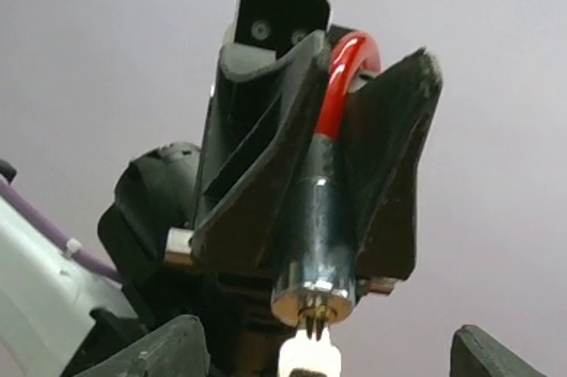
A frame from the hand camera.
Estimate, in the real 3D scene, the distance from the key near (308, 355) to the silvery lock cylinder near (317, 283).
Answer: 2.1 cm
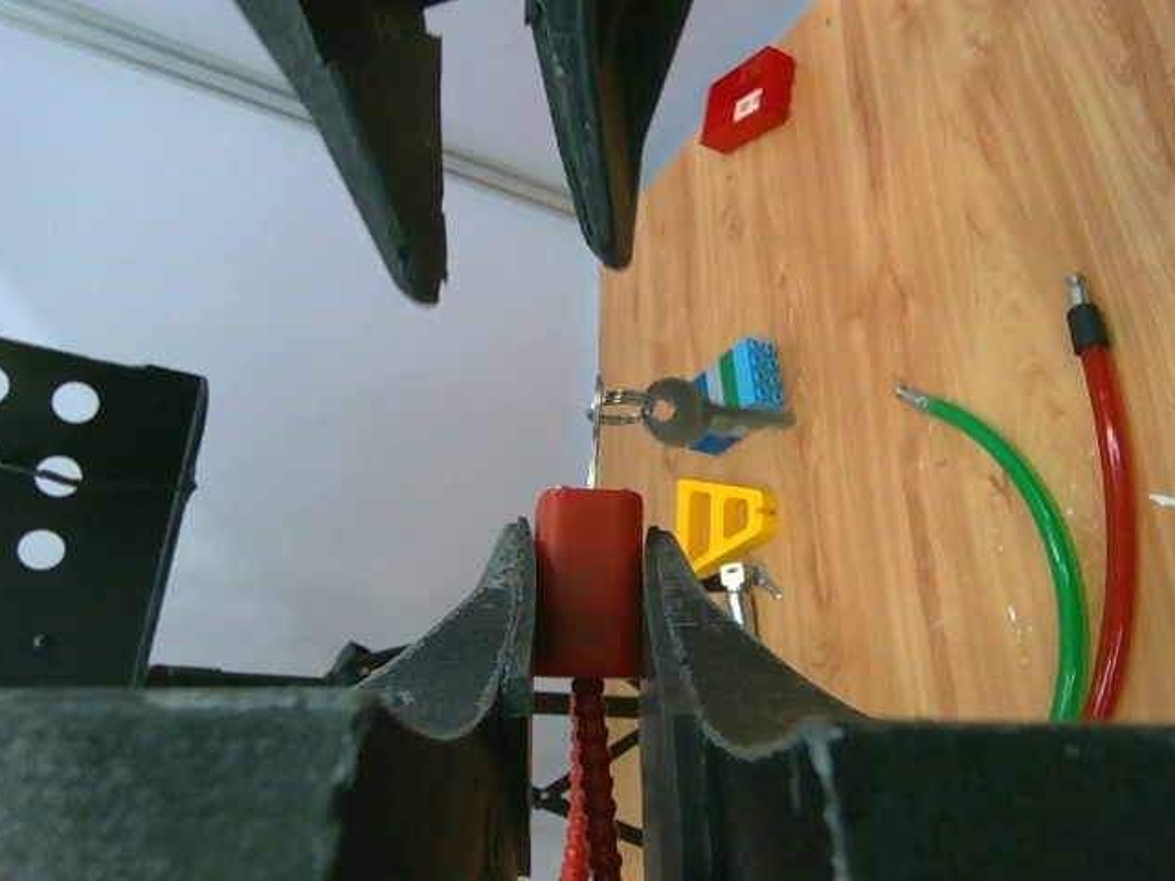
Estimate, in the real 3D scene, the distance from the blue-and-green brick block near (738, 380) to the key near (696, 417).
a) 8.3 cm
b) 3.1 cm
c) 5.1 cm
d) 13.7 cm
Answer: c)
